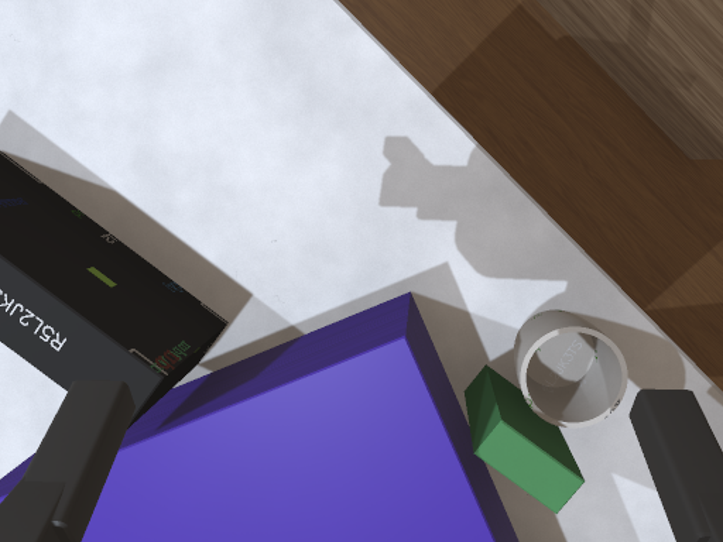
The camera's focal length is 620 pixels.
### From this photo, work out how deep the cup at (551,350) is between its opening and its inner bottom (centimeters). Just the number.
4.0

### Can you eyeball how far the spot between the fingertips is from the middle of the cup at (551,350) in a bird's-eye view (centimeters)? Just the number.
9.7

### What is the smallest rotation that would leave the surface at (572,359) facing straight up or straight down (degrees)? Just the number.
0

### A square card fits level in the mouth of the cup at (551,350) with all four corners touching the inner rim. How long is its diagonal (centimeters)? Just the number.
4.5

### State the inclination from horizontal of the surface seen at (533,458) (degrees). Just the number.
0

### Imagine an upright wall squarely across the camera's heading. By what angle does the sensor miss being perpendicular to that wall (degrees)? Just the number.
12

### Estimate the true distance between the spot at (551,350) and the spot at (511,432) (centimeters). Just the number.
7.7

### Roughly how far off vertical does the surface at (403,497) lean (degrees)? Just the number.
90

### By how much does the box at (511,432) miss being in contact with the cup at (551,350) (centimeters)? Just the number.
0.4

